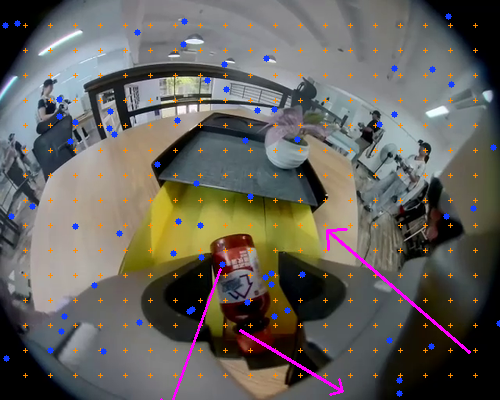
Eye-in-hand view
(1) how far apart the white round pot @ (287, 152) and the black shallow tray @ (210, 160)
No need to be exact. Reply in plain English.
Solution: The 3D distance between the white round pot @ (287, 152) and the black shallow tray @ (210, 160) comes to 107 millimetres.
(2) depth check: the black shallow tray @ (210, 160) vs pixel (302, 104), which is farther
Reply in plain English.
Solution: Between the black shallow tray @ (210, 160) and pixel (302, 104), the object deeper in the scene is pixel (302, 104).
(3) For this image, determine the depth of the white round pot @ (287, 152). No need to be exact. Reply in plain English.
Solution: From the viewpoint of this photo, the white round pot @ (287, 152) is 148 millimetres away.
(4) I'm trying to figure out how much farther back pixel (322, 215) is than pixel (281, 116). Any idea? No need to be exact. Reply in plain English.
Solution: Taking pixel (281, 116) as the reference, pixel (322, 215) is farther away by 88 millimetres.
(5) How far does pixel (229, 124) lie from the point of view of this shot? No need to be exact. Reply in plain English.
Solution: The distance between the camera and pixel (229, 124) comes out to 228 millimetres.
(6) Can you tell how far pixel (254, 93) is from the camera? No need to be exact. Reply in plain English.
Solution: From the viewpoint of this photo, pixel (254, 93) is 5406 millimetres away.
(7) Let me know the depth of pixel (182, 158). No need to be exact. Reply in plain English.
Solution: In this image, the depth of pixel (182, 158) is roughly 152 millimetres.
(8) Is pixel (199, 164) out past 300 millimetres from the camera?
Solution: no
